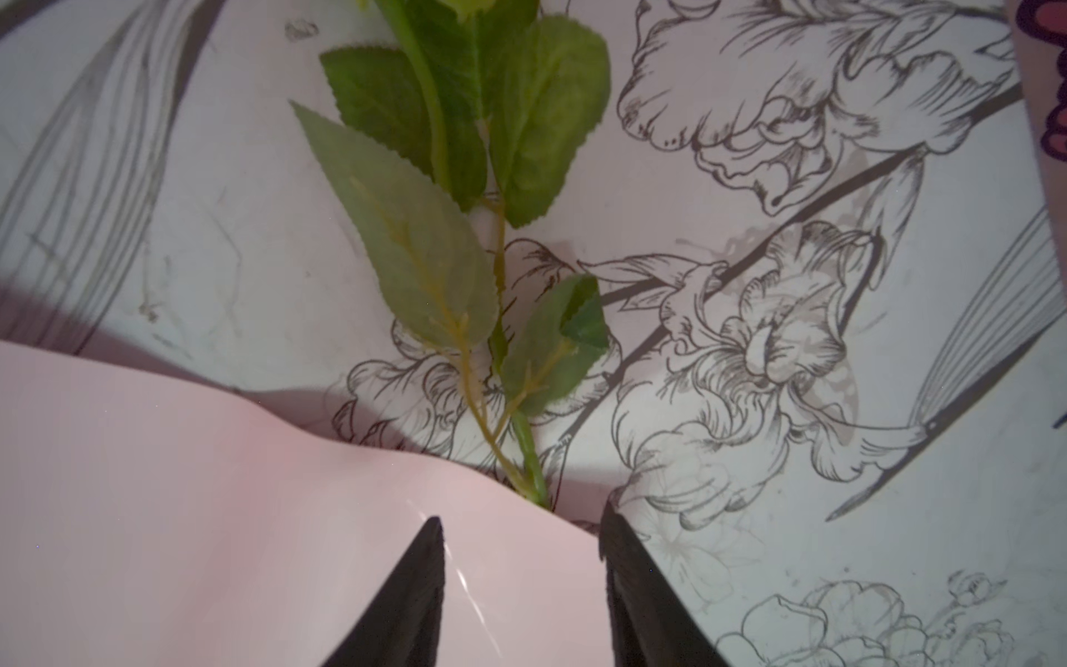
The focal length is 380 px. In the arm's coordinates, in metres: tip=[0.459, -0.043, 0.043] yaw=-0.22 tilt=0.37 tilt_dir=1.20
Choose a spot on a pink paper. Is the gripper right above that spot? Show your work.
Pink paper: pixel (202, 491)
Where the gripper would land: (514, 480)
Offset right in the picture: about -0.096 m
Offset up in the picture: about 0.000 m
Picture right, in the arm's axes = (cos(yaw), sin(yaw)) = (cos(-0.22), sin(-0.22)) = (0.976, -0.218)
Picture up, in the arm's axes = (-sin(yaw), cos(yaw)) = (0.218, 0.976)
Move = offset right * picture right + offset up * picture up = -0.096 * (0.976, -0.218) + 0.000 * (0.218, 0.976) = (-0.094, 0.021) m
New position = tip + move = (0.459, -0.043) + (-0.094, 0.021) = (0.365, -0.022) m
Distance to move = sqrt((-0.094)^2 + 0.021^2) = 0.096 m
Lined up (within 0.02 m)? 0.096 >= 0.02, so no
